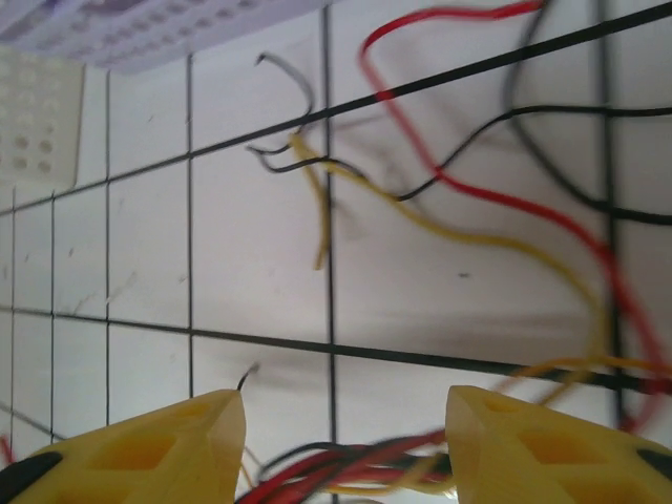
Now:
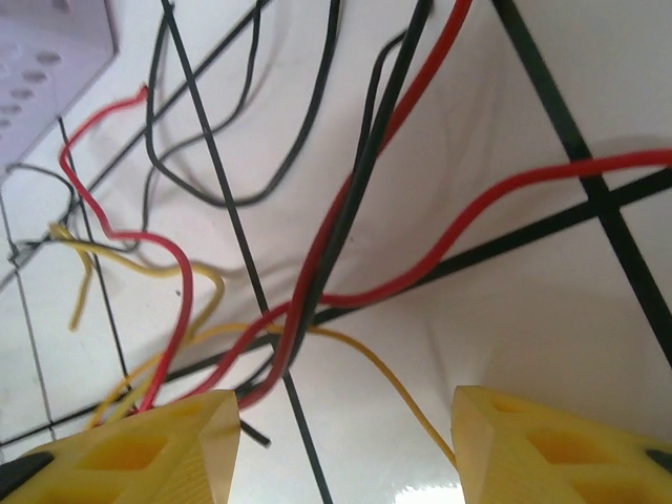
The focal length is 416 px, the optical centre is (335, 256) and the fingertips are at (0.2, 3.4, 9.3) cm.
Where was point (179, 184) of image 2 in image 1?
[532, 152]
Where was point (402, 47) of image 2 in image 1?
out of view
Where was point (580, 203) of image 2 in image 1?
out of view
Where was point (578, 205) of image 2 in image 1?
out of view
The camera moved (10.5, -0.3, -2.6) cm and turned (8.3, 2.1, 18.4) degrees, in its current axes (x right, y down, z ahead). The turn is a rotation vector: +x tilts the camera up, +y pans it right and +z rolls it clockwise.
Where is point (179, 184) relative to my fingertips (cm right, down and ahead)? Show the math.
In image 1: (532, 152)
Lens distortion: small
With the camera's turn undone = (532, 152) rotated by (-8.3, -2.1, -18.4) degrees = (476, 163)
Shift in x = 476 - 179 = 297 px
Pixels from centre = 476 - 335 = 141 px
Depth = (focal length * move right - pixels from centre * move ahead) / shift = (416 * 10.5 - 141 * (-2.6)) / 297 = (4368 - (-366.6)) / 297 = 4734.6 / 297 = 15.9 cm
Right of the camera = (x - centre x) * depth / focal length = (179 - 335) * 15.9 / 416 = -6.0 cm
Down from the camera = (y - centre y) * depth / focal length = (184 - 256) * 15.9 / 416 = -2.8 cm
Offset = (right, down, depth) - fingertips = (-6.0, -2.8, 15.9) - (0.2, 3.4, 9.3) = (-6.2, -6.2, 6.6) cm
Between the fingers? no
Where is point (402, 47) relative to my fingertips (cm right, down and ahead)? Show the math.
In image 1: out of view, so can't triangulate
Depth by eye ~ 9.6 cm
Right of the camera = (x - centre x) * depth / focal length = (402 - 335) * 9.6 / 416 = 1.5 cm
Down from the camera = (y - centre y) * depth / focal length = (47 - 256) * 9.6 / 416 = -4.8 cm
Offset = (right, down, depth) - fingertips = (1.5, -4.8, 9.6) - (0.2, 3.4, 9.3) = (1.3, -8.2, 0.3) cm
Between the fingers? no
